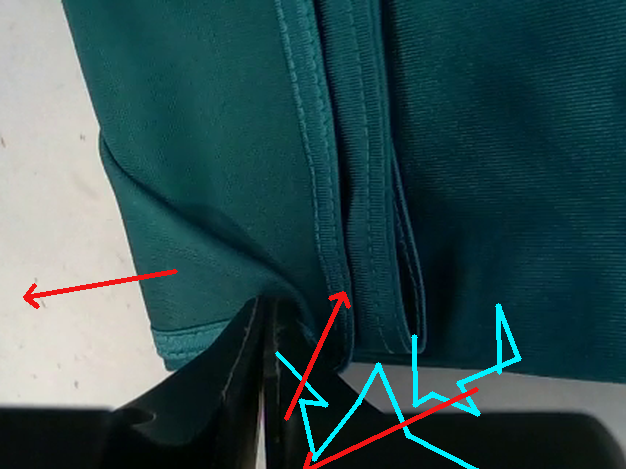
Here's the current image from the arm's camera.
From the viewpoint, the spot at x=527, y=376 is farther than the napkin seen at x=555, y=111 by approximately 0.8 in.
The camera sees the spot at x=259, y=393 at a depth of 3.3 in.
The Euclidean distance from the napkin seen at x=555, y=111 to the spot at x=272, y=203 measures 2.5 in.
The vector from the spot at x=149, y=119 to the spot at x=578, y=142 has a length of 3.9 in.
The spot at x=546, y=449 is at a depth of 1.3 in.
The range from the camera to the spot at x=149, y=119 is 5.8 in.
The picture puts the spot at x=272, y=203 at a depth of 5.5 in.
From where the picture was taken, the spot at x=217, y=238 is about 5.8 in away.
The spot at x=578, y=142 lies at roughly 4.3 in from the camera.
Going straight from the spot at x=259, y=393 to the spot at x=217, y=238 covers 2.7 in.
